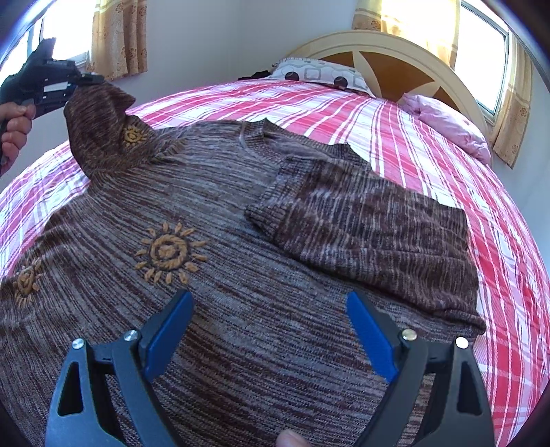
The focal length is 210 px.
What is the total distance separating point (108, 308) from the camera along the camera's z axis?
100 millimetres

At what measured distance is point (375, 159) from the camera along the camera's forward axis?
0.923 ft

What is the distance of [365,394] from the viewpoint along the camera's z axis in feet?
0.266

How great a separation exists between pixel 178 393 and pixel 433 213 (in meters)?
0.261

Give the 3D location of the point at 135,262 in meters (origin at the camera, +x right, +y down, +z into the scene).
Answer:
(-0.094, 0.020, 0.127)

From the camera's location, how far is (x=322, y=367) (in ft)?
0.309

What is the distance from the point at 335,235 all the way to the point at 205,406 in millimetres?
139

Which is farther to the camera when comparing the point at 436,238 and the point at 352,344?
the point at 436,238

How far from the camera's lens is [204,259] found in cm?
13.6

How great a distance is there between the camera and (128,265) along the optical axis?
0.124m

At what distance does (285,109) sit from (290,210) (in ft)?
1.202

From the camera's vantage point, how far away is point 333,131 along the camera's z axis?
1.086 ft

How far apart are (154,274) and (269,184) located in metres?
0.129

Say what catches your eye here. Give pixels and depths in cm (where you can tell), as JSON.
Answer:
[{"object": "patterned pillow", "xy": [319, 74], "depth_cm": 88.2}, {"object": "brown knitted sweater", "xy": [240, 275], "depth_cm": 13.2}, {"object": "wooden headboard", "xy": [388, 65]}, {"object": "sleeve", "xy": [103, 127]}, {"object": "red plaid bed", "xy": [412, 130], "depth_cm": 53.5}, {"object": "pink pillow", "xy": [450, 127]}]

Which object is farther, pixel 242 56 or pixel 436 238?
pixel 242 56

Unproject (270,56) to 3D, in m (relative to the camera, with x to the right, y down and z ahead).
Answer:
(0.014, -1.495, 1.303)

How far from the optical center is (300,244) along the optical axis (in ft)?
0.473
